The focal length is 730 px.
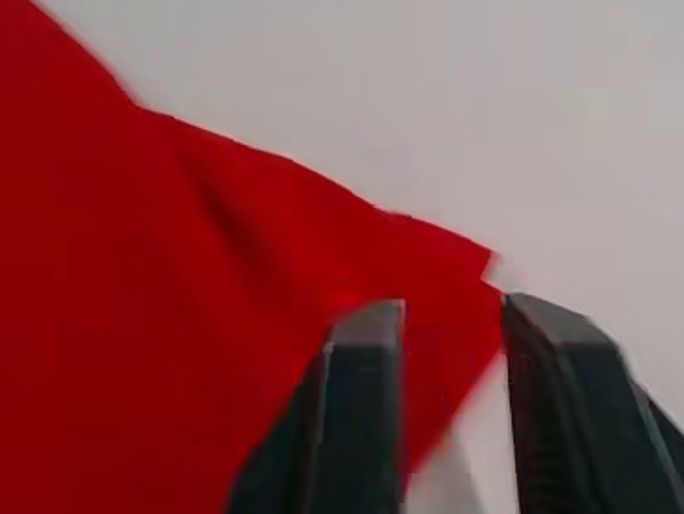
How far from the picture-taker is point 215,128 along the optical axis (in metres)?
0.186

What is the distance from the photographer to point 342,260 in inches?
5.75

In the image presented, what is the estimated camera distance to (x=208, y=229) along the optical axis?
6.05 inches

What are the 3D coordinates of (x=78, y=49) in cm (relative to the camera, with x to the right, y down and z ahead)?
(-7.1, -5.6, 20.7)

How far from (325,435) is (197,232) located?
9.5 cm

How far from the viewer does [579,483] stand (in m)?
0.060

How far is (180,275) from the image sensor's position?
14.4 centimetres

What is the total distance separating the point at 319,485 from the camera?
0.200 feet

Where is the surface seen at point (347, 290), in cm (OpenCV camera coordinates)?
(0.1, 0.6, 14.0)

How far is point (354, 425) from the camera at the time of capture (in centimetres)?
6.6

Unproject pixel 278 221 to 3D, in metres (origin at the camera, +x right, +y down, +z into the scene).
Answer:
(-0.013, -0.007, 0.154)

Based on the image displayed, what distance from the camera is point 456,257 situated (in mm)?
147

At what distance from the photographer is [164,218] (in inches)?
6.15
